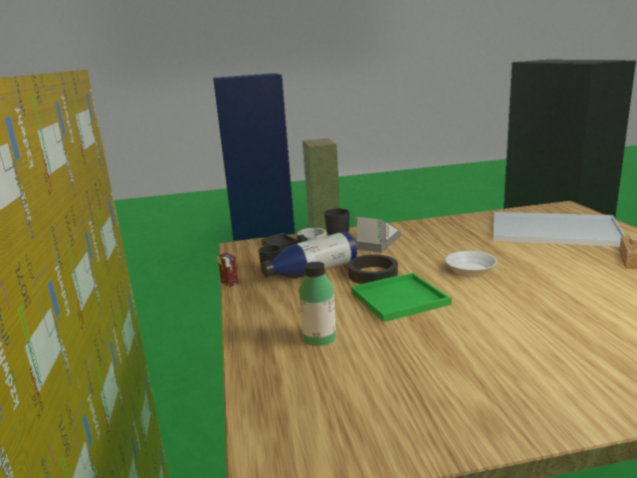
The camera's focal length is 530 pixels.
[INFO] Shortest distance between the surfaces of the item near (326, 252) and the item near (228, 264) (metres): 0.047m
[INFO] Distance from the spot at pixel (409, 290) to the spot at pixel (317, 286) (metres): 0.244m
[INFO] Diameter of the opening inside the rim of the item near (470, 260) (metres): 0.089m
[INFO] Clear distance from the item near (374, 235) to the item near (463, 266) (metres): 0.149m
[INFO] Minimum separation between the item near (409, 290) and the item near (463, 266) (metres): 0.066m
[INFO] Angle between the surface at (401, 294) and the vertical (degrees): 90 deg
